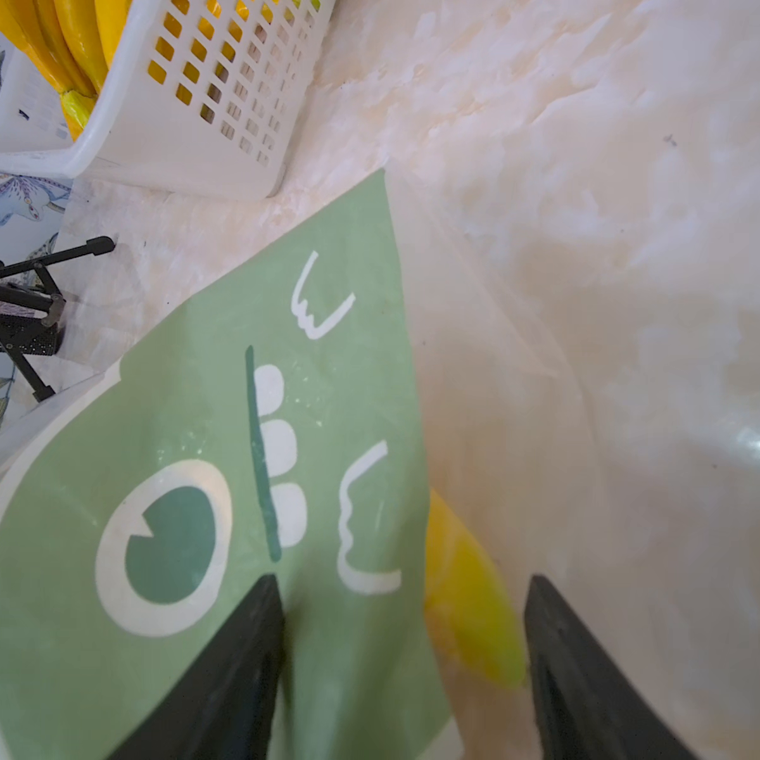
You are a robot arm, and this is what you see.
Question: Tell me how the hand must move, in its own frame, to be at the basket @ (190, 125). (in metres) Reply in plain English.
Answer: Move 0.110 m to the left, 0.092 m up and 0.172 m forward.

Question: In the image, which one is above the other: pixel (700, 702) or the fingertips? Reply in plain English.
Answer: In the image, the fingertips are above pixel (700, 702).

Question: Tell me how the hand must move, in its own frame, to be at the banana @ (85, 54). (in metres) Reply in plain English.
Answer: Move 0.246 m to the left, 0.139 m up and 0.315 m forward.

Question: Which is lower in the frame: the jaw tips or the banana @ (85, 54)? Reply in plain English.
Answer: The jaw tips are lower in the frame.

